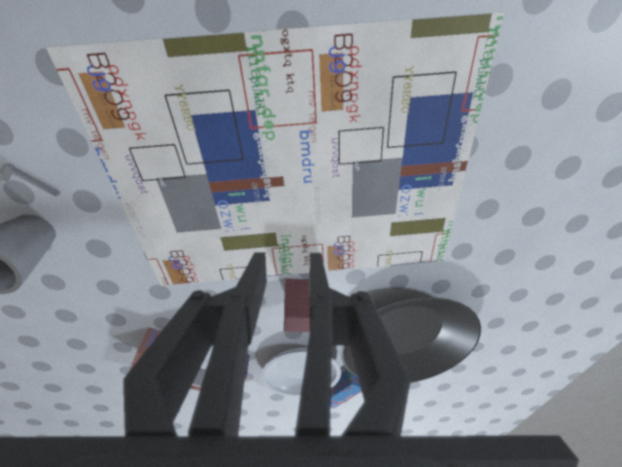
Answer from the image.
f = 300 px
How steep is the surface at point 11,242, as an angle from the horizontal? 82 deg
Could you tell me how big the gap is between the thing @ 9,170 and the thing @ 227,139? 4.2 cm
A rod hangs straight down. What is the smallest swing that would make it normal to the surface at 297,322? 1 deg
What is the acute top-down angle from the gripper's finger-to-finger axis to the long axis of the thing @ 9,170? 41 deg
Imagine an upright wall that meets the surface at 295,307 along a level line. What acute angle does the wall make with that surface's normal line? 90 deg
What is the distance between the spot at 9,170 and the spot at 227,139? 16.9 cm
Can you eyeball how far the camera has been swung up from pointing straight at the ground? 34 deg
